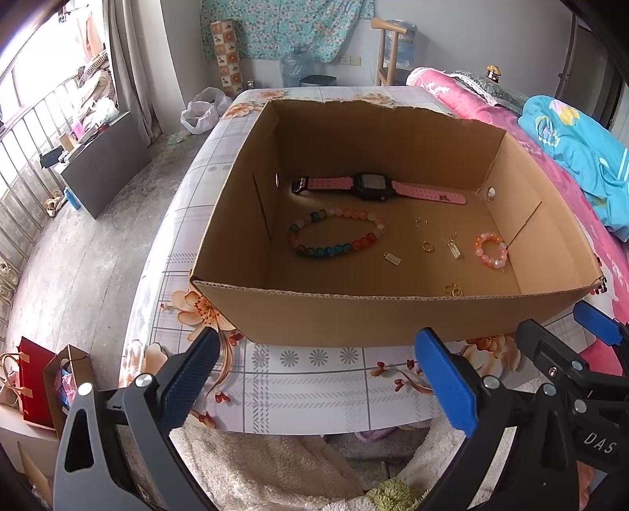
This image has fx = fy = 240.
Question: Find out if the surface at (480, 224) is farther than 6.3 inches from the camera
Reply YES or NO.
Answer: YES.

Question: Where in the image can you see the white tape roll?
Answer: No white tape roll in view.

Question: ok so the table at (306, 389) and the surface at (113, 198), which one is further away from the camera in this shot
Answer: The surface at (113, 198).

Question: Where in the image can you see a pink-strapped watch?
Answer: (370, 186)

